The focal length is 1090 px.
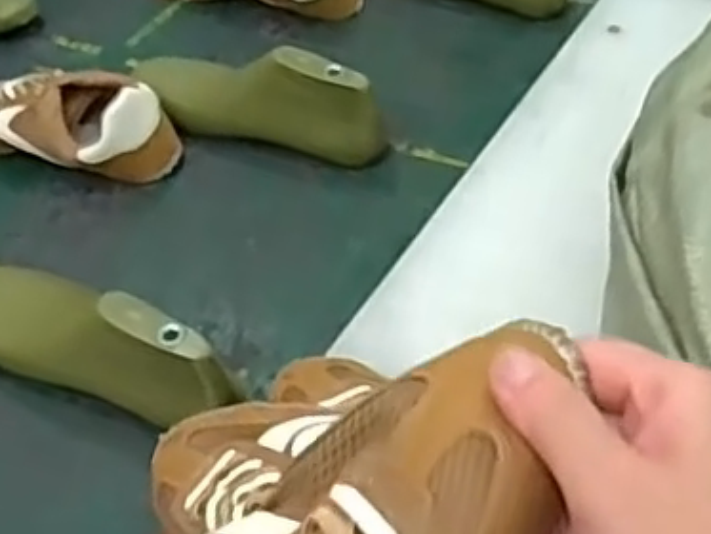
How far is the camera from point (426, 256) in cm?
78.0

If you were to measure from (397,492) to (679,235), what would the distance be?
24.0 centimetres

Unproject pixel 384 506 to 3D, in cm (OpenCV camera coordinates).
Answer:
(0.8, 6.8, 31.5)

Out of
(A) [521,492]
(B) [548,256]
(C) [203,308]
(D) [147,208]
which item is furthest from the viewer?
(D) [147,208]

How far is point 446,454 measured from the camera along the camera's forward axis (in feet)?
1.001

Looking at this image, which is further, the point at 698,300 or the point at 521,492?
the point at 698,300

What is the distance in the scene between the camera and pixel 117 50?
1.138 metres

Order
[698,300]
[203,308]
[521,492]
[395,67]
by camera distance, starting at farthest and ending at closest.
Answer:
[395,67] → [203,308] → [698,300] → [521,492]

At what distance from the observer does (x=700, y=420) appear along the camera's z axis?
0.948ft

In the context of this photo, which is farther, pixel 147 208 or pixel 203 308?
pixel 147 208

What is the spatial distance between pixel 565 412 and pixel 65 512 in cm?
50.8

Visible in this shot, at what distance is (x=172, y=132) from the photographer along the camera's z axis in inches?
37.91

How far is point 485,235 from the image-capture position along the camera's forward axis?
781 millimetres

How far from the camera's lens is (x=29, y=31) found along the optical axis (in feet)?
3.727

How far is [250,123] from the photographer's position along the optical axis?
94.6 centimetres

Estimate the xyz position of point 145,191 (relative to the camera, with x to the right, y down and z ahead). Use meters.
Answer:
(-0.182, -0.066, 0.952)

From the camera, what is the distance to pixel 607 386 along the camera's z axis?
12.39 inches

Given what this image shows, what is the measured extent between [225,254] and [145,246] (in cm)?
7.0

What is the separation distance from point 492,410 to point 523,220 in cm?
48.7

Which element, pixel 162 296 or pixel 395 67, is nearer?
pixel 162 296

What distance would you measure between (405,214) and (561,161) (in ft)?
0.447

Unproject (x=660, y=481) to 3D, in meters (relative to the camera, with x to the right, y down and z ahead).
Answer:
(0.078, 0.055, 0.280)

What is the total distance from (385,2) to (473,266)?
445mm
